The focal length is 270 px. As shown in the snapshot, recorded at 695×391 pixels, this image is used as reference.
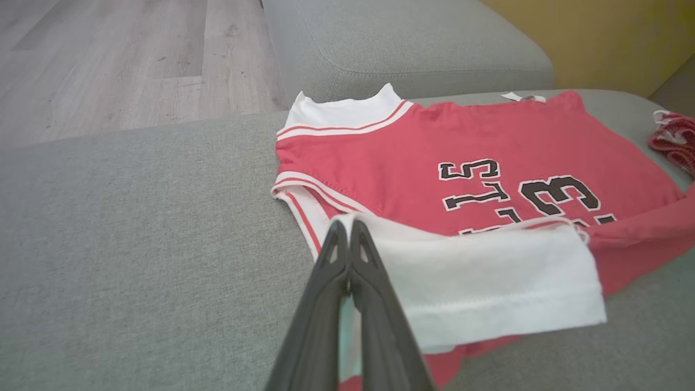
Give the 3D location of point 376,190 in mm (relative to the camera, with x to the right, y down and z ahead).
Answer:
(23, -14, 217)

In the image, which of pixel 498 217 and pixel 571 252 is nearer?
pixel 571 252

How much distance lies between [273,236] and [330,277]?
0.409ft

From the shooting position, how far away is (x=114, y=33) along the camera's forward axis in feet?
3.399

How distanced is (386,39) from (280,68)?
0.347 metres

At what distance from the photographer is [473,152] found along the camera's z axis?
10.47 inches

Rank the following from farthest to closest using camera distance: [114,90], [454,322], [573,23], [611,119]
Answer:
[114,90] → [573,23] → [611,119] → [454,322]

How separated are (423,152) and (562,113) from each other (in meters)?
0.245

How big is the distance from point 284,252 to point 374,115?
0.192 m

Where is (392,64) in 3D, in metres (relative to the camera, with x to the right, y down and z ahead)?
(0.078, -0.249, 0.455)

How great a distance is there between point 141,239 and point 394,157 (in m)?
0.212

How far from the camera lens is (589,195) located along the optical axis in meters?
0.245

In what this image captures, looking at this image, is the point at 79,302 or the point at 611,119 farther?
the point at 611,119

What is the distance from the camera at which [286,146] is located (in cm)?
24.4

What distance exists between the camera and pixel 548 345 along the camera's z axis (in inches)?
6.64

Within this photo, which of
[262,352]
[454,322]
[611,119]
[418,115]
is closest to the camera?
[454,322]

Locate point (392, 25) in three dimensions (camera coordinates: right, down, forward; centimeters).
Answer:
(8.4, -34.6, 49.5)

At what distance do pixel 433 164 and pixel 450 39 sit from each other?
402 millimetres

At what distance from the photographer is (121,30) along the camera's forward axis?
3.469 ft

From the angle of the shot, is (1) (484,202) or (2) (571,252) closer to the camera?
(2) (571,252)

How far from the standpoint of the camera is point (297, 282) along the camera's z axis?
0.173m

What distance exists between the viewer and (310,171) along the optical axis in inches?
8.82

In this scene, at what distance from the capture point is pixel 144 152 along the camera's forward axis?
23.8 cm
